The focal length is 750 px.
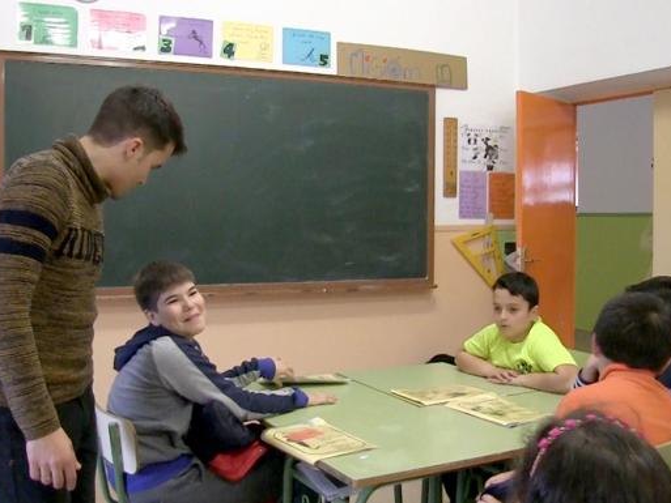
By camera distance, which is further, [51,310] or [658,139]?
[658,139]

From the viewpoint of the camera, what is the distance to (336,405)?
242 centimetres

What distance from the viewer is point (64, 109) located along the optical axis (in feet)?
12.4

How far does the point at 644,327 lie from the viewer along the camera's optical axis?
1.73 metres

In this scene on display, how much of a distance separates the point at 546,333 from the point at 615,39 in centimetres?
228

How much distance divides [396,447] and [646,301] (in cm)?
73

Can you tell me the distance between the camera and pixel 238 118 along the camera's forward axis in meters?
4.15

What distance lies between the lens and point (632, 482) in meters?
0.85

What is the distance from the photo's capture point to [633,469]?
2.82 feet

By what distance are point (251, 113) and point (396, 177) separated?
1008 mm

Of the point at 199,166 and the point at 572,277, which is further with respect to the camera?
the point at 572,277

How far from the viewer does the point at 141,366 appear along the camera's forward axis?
2.16 metres

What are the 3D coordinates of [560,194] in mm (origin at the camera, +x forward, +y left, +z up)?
(4992, -1515, 387)

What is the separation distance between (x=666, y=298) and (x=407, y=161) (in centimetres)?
264

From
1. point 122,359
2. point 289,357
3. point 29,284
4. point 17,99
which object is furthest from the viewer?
point 289,357

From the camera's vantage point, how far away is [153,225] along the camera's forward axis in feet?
13.1

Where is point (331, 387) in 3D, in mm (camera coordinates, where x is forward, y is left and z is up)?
(2722, 14, -495)

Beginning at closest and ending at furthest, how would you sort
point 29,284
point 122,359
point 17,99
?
point 29,284 → point 122,359 → point 17,99

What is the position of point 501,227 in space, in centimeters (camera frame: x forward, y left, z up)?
(504, -113, 16)

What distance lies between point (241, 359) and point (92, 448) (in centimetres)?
244

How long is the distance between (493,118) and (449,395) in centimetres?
291

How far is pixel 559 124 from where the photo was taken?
4942 millimetres

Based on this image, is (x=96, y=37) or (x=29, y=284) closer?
(x=29, y=284)
